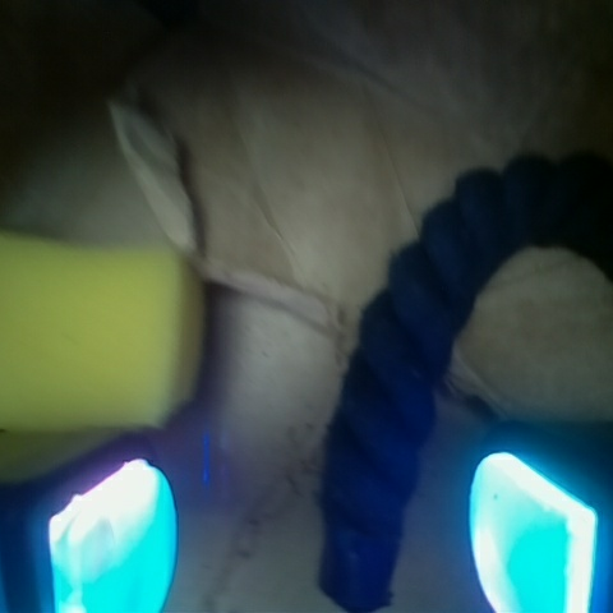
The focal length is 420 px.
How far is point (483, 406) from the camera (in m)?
0.08
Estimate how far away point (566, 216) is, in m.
0.08
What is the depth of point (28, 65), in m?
0.08
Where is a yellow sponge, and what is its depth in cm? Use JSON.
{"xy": [44, 335], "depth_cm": 5.9}
